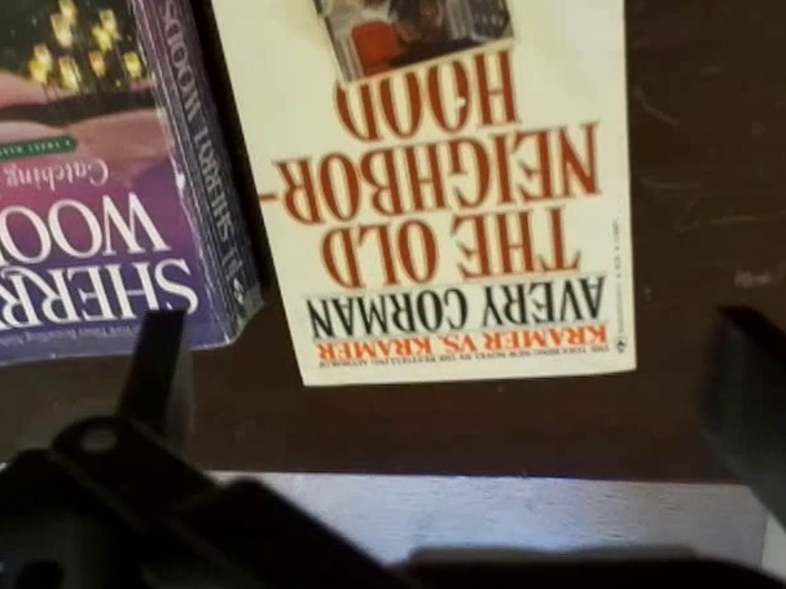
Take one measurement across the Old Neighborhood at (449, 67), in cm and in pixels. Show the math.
Physical span ≈ 10.8 cm
Edges: (228, 76), (624, 61)
Span in the image = sqrt((624 - 228)^2 + (76 - 61)^2) = 396 px
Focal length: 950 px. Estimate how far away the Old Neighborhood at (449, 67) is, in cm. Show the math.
Depth = focal length * physical span / span in the image = 950 * 10.8 / 396 = 25.9 cm
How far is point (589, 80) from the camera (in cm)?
25.9
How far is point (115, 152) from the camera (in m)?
0.28
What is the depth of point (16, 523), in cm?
11.0
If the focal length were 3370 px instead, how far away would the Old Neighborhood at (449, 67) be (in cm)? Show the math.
Depth = focal length * physical span / span in the image = 3370 * 10.8 / 396 = 91.9 cm
